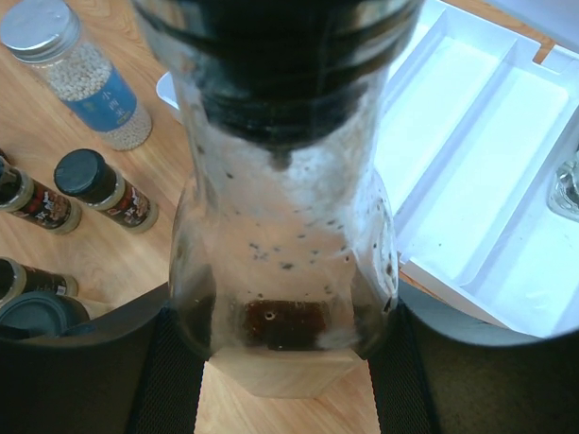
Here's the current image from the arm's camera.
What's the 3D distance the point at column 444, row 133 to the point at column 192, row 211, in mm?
around 355 mm
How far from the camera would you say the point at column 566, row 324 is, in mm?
around 300 mm
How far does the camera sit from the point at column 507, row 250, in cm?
around 33.1 cm
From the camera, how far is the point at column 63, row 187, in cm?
around 27.9 cm
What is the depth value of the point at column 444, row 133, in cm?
around 37.5 cm
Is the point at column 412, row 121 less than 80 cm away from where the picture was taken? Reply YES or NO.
YES
